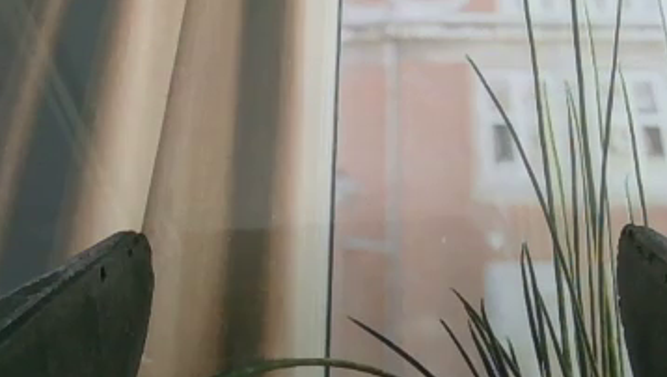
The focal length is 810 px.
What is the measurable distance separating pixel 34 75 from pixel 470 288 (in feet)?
0.450

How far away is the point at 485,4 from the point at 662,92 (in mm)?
58

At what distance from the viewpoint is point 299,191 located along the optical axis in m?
0.216

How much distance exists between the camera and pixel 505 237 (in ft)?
0.682

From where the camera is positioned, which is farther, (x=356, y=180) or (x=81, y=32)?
(x=81, y=32)

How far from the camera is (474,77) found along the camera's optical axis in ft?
0.754

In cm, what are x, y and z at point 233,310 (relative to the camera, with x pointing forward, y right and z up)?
(20.2, -2.4, -3.0)

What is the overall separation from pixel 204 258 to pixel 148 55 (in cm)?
6.7

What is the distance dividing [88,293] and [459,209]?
115 millimetres

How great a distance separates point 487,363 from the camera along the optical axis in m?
0.194

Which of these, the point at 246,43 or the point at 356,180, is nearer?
the point at 356,180

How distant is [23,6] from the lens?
0.247 meters

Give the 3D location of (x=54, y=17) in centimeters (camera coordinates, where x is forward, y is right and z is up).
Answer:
(24.5, -8.3, 5.1)

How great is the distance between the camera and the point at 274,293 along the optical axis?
0.204 meters

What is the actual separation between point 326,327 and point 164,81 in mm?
86

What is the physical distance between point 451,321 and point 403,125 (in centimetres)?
5.7

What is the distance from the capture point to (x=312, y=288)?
20.4cm

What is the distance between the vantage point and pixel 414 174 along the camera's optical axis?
217mm

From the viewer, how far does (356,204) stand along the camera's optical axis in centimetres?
21.4

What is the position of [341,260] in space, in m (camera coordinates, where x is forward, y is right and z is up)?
(0.207, 0.003, -0.018)
